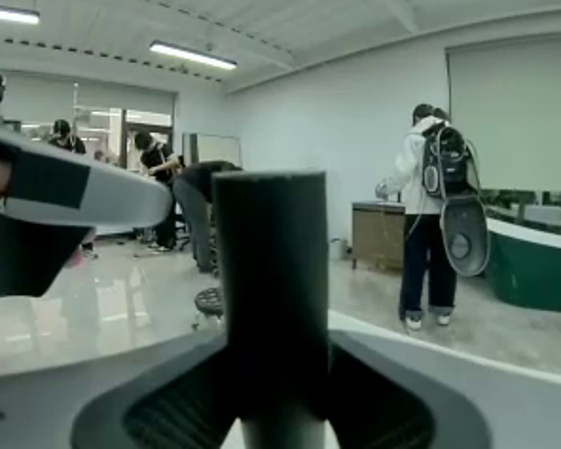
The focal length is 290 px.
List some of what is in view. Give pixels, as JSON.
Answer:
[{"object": "round upright handle", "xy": [271, 323]}]

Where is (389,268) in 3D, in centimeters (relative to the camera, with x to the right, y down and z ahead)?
(120.0, 50.0, 307.5)

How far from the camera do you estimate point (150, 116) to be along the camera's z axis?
4423 millimetres

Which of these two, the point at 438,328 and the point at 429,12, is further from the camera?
the point at 429,12

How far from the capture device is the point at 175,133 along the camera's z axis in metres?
4.61

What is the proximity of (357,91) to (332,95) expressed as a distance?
1.287 feet

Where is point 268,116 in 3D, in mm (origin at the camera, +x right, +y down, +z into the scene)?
(-214, -1816, 4603)

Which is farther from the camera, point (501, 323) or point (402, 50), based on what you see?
point (402, 50)

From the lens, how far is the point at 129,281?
2639mm

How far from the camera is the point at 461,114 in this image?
271.1cm

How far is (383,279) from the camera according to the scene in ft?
9.23

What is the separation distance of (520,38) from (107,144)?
5753 millimetres

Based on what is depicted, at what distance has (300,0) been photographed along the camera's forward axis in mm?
2461

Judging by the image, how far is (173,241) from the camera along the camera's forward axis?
385.8 cm

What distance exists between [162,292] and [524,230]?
327.6cm

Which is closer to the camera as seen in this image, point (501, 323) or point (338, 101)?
point (501, 323)

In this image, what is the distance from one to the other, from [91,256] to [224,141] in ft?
9.47

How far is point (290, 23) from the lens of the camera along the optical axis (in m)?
2.96
